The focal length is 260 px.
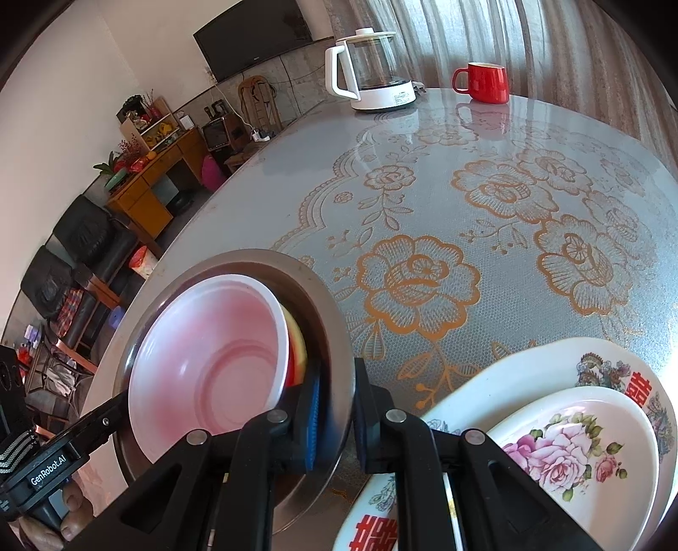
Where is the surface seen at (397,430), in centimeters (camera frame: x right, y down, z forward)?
(1.9, 4.0, 6.9)

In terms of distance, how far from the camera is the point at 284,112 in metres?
1.722

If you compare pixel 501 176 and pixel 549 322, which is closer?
pixel 549 322

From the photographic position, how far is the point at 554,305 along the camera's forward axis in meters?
0.131

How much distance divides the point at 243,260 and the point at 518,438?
7.04 inches

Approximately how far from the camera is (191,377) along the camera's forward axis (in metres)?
0.151

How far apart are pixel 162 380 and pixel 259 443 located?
0.118 metres

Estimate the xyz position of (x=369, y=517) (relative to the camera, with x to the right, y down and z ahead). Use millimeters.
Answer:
(14, 86, 74)

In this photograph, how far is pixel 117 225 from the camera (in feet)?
5.833

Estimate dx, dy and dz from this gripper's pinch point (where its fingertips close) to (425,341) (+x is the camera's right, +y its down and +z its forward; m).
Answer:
(0.055, -0.009, 0.021)

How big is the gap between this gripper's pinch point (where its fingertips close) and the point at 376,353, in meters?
0.037

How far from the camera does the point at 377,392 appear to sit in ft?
0.299

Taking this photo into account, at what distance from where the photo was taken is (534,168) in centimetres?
20.9

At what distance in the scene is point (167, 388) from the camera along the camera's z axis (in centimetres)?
13.9

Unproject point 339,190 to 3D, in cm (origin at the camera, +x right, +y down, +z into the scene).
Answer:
(0.7, -11.5, 26.8)

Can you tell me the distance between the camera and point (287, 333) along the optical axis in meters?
0.110

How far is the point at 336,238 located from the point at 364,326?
3.57 inches

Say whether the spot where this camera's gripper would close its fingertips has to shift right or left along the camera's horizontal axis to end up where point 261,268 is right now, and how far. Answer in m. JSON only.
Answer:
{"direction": "left", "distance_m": 0.043}

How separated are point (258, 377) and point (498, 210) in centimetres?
23.4

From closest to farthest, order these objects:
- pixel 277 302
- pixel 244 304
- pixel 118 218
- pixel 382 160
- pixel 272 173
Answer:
pixel 277 302 → pixel 244 304 → pixel 382 160 → pixel 272 173 → pixel 118 218

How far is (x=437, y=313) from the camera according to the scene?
0.519 feet

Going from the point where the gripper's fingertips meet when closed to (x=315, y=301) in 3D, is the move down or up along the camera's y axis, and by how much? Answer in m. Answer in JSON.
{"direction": "up", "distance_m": 0.034}

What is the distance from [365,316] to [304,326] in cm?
6.0

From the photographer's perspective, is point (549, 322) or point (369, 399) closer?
point (369, 399)

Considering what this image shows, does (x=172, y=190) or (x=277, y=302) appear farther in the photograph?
(x=172, y=190)

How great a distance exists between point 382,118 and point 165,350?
0.464 m

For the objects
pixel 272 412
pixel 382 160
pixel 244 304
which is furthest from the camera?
pixel 382 160
